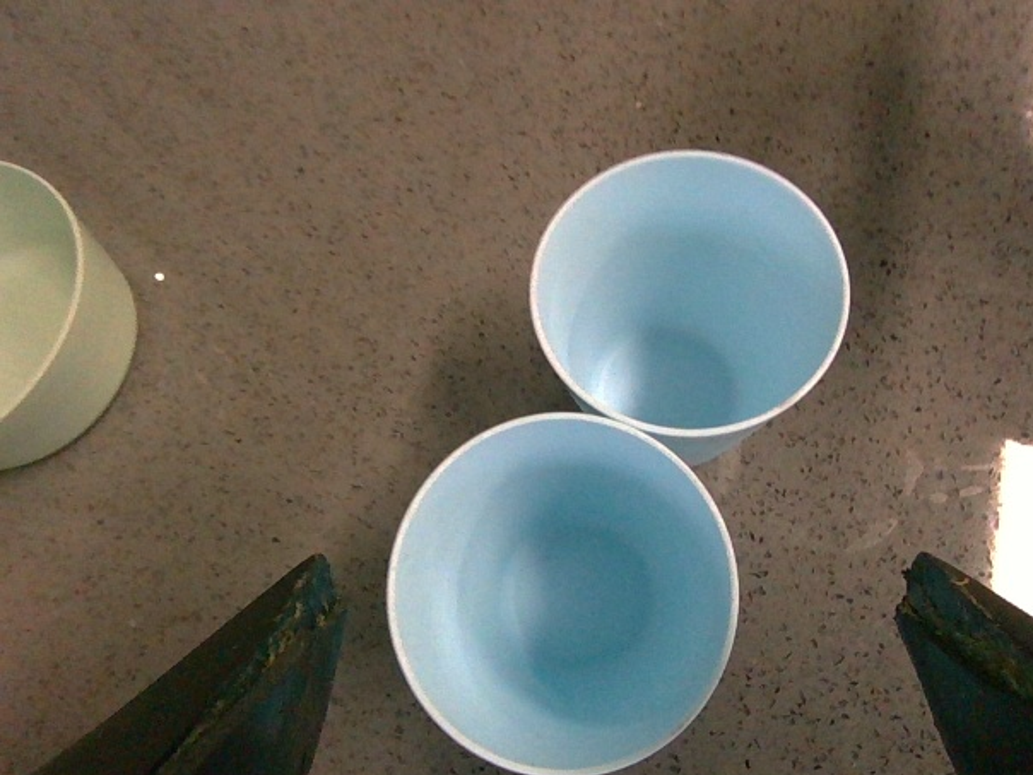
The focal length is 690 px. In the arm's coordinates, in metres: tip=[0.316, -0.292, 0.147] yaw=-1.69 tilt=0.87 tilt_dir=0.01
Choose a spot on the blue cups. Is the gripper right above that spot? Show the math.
Blue cups: pixel (565, 591)
Going straight down, the gripper lands at: (621, 615)
Offset right in the image ≈ -0.018 m
Offset up in the image ≈ 0.007 m
Image right, in the arm's axes = (cos(yaw), sin(yaw)) = (cos(-1.69), sin(-1.69)) = (-0.119, -0.993)
Image up, in the arm's axes = (-sin(yaw), cos(yaw)) = (0.993, -0.119)
Move = offset right × image right + offset up × image up = -0.018 × (-0.119, -0.993) + 0.007 × (0.993, -0.119) = (0.009, 0.017) m
Goal = tip + move = (0.316, -0.292) + (0.009, 0.017) = (0.325, -0.275) m
Distance to move = √(0.009² + 0.017²) = 0.019 m
Lined up (within 0.02 m)? 0.019 < 0.02, so yes
